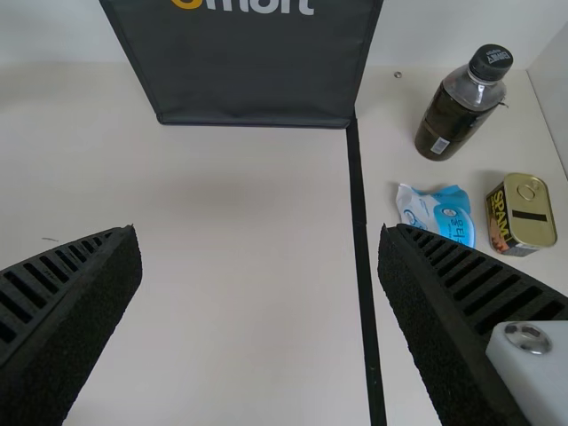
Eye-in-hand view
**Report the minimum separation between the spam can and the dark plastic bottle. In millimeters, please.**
67

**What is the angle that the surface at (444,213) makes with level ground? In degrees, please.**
26

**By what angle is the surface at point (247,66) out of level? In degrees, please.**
88

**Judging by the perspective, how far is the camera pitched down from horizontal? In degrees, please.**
66

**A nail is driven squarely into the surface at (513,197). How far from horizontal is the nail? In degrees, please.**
89

